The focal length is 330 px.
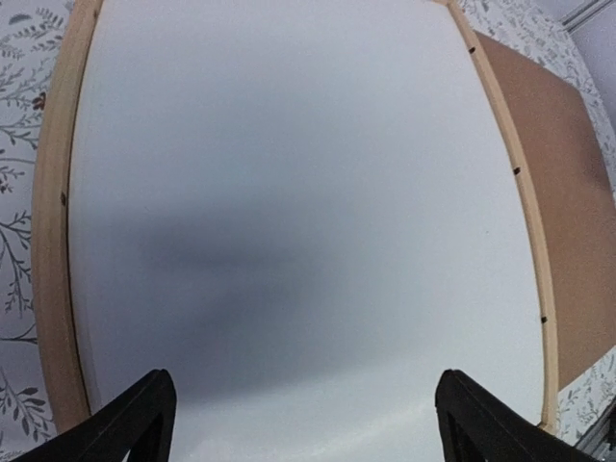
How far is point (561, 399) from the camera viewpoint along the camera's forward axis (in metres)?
0.233

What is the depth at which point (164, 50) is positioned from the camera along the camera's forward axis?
16.7 centimetres

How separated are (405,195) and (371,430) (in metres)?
0.144

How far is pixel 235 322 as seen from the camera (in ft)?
0.495

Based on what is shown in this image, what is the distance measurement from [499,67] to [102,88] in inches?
14.95

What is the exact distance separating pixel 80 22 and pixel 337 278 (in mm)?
220

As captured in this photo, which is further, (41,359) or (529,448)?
(41,359)

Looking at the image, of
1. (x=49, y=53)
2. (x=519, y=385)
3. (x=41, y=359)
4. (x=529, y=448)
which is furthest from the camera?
(x=519, y=385)

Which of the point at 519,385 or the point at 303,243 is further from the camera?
the point at 519,385

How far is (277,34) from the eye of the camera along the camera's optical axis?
195 mm

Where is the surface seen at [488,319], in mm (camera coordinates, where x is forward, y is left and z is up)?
(199, -128, -65)

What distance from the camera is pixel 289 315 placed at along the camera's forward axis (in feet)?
0.527

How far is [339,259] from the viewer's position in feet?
0.575

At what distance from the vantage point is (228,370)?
0.145 m

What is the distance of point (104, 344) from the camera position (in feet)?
0.405

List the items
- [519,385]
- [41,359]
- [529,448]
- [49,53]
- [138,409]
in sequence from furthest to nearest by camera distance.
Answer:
[519,385], [49,53], [41,359], [138,409], [529,448]

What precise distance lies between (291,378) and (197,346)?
49 mm

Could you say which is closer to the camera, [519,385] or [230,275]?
[230,275]

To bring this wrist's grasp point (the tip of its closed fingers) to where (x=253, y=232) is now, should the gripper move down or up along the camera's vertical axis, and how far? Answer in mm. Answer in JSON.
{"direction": "up", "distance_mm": 49}

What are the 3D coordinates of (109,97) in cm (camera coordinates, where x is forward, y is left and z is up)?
(14.8, 10.7, 7.0)

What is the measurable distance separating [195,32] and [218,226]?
5.04 inches

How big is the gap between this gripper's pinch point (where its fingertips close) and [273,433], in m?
0.077

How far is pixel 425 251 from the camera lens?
194 mm

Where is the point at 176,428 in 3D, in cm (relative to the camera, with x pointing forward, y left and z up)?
(12.9, 6.2, -9.7)

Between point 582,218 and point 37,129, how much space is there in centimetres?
52.0

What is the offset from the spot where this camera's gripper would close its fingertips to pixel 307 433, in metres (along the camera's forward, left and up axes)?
(0.057, -0.001, -0.058)

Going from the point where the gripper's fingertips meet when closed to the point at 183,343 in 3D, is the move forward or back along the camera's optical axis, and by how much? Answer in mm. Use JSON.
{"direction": "forward", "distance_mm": 46}
